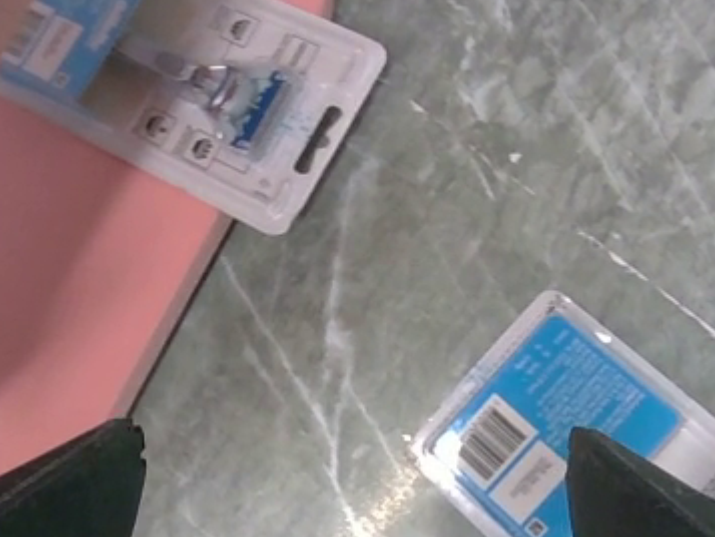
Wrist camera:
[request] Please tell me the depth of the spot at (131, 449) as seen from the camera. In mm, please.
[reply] around 144 mm
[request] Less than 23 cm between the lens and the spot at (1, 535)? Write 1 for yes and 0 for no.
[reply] 1
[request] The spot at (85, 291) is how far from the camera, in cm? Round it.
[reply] around 39 cm
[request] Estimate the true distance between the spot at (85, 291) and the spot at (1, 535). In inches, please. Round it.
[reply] around 12 in
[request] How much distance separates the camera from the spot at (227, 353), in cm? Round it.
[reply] around 39 cm
